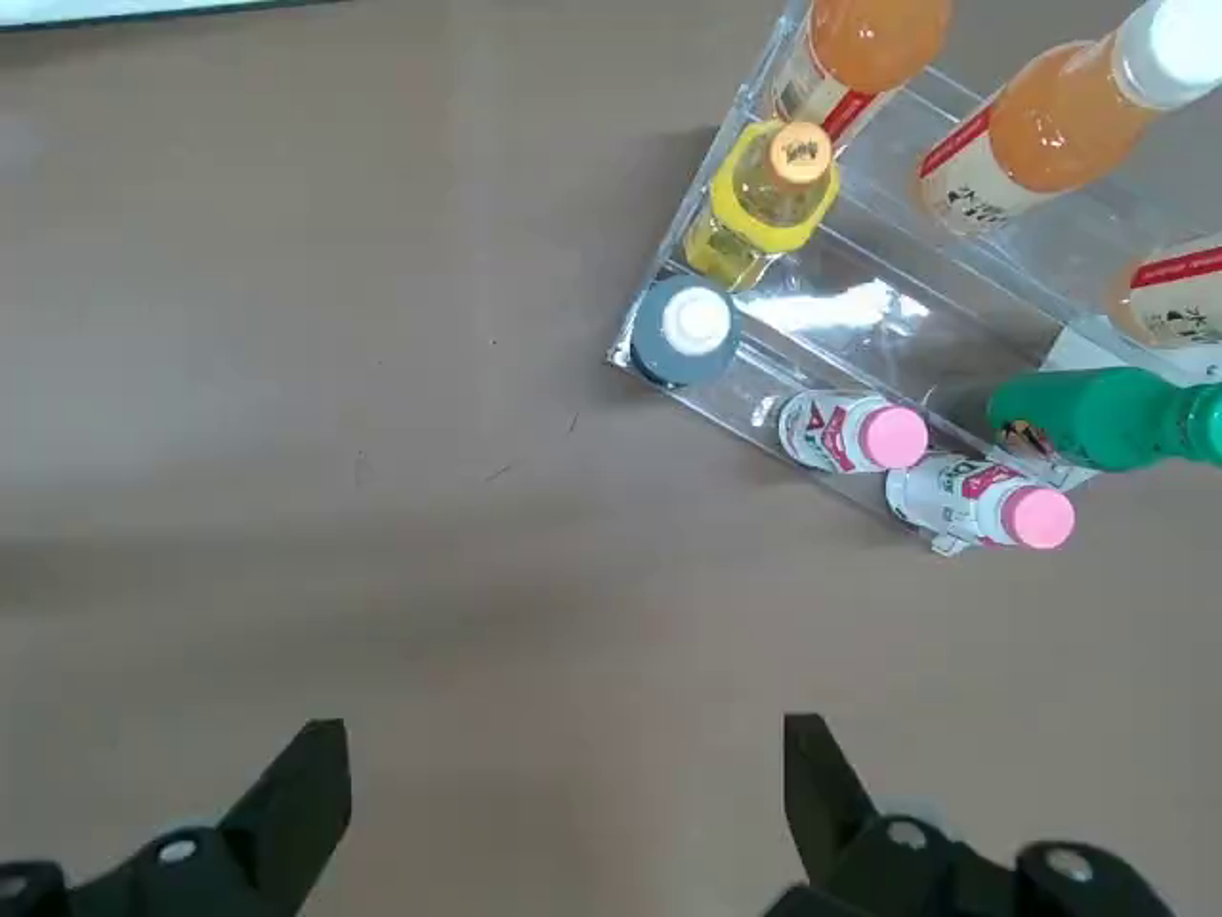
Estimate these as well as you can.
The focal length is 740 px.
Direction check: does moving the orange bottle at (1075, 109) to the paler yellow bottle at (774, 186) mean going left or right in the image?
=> left
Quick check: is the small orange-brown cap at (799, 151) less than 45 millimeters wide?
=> Yes
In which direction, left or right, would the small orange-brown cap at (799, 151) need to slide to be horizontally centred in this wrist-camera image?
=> left
